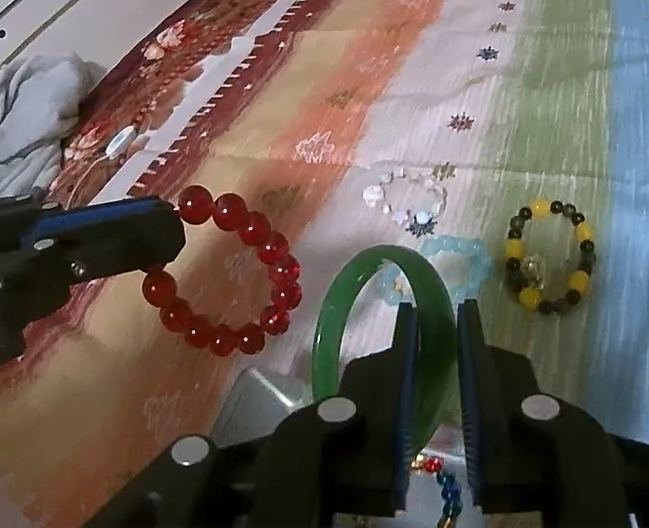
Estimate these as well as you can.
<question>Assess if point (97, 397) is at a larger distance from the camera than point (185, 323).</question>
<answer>Yes.</answer>
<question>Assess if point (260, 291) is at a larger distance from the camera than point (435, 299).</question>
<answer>Yes.</answer>
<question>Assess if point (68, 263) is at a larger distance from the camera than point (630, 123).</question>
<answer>No.</answer>
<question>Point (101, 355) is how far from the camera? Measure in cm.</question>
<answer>38.3 centimetres.</answer>
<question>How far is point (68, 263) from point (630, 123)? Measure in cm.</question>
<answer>40.1 centimetres.</answer>
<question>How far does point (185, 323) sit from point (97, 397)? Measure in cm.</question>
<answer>25.1 centimetres.</answer>
